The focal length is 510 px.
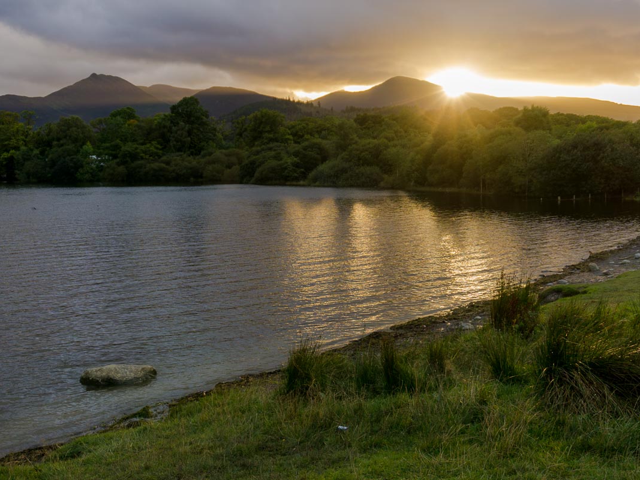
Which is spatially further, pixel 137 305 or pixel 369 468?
pixel 137 305

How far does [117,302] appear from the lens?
19936 mm

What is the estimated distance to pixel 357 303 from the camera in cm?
1937

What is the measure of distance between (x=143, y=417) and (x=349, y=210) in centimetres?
4691

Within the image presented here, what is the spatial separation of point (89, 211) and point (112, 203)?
11.1 m

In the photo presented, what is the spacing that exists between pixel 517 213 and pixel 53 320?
4533 cm

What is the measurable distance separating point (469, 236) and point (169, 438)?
3150 centimetres

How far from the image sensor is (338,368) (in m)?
9.13

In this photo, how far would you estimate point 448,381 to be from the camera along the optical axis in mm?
8239

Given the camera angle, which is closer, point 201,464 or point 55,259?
point 201,464

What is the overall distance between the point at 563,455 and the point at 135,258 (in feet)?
89.3

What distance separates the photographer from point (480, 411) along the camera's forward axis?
22.2 ft

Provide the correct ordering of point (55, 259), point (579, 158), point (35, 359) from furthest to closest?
1. point (579, 158)
2. point (55, 259)
3. point (35, 359)

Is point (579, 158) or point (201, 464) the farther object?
point (579, 158)

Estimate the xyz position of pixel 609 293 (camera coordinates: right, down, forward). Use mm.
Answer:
(8564, 1573, 15118)

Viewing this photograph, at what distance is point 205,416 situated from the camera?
27.8ft

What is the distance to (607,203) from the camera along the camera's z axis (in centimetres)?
6150

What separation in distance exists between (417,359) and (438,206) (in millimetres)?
52041

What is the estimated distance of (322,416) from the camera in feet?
23.2

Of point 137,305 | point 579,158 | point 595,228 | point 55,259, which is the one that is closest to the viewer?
point 137,305

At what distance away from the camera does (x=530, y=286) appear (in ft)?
41.9

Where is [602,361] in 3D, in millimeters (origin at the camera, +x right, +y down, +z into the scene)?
(3824, 1644, 6907)

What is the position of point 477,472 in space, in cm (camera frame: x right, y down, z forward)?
(163, 241, 529)
